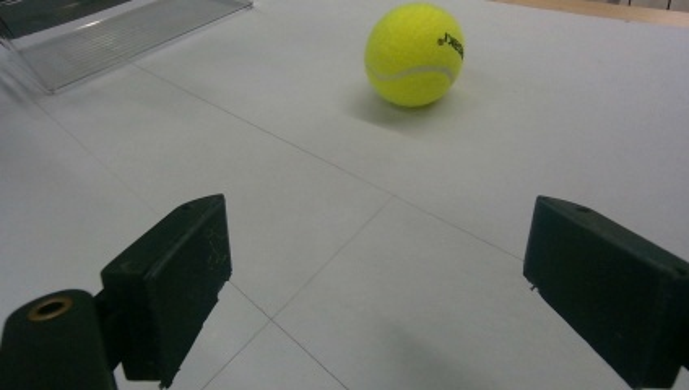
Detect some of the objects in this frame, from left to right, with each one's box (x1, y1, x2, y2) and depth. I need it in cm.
clear plastic tray: [0, 0, 252, 93], 41.1 cm
yellow tennis ball: [366, 3, 465, 107], 21.3 cm

